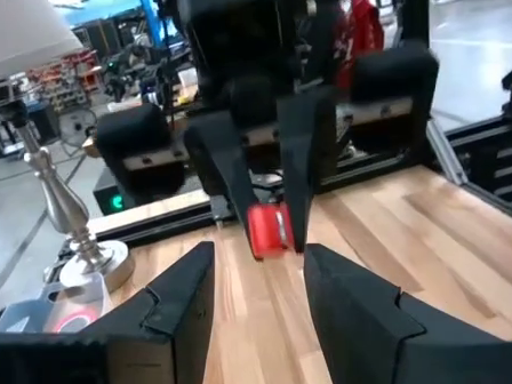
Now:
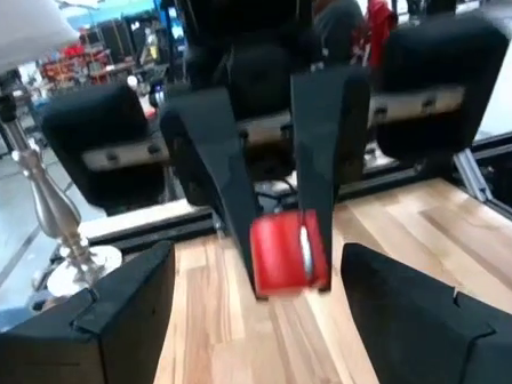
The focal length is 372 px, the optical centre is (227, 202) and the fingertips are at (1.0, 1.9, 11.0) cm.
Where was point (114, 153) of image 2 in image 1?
[148, 158]
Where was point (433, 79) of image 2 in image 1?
[387, 92]
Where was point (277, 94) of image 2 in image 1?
[267, 108]
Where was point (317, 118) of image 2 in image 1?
[296, 131]
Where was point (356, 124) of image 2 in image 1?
[327, 132]
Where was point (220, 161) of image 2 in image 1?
[227, 164]
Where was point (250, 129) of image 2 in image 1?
[250, 135]
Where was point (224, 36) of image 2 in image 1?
[226, 63]
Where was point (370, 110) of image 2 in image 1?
[338, 119]
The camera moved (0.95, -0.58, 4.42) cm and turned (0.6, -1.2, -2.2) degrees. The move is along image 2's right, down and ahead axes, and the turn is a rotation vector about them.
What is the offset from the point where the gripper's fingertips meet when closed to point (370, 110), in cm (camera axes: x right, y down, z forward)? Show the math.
In image 1: (338, 119)
Lens distortion: small, but the shift is too small to rely on once the turn is undone
Depth ≈ 16.2 cm
Right of the camera = (x - centre x) * depth / focal length = (370 - 227) * 16.2 / 372 = 6.2 cm
Down from the camera = (y - centre y) * depth / focal length = (110 - 202) * 16.2 / 372 = -4.0 cm
Offset = (right, down, depth) - fingertips = (6.2, -4.0, 16.2) - (1.0, 1.9, 11.0) = (5.2, -5.9, 5.2) cm
Between the fingers? no
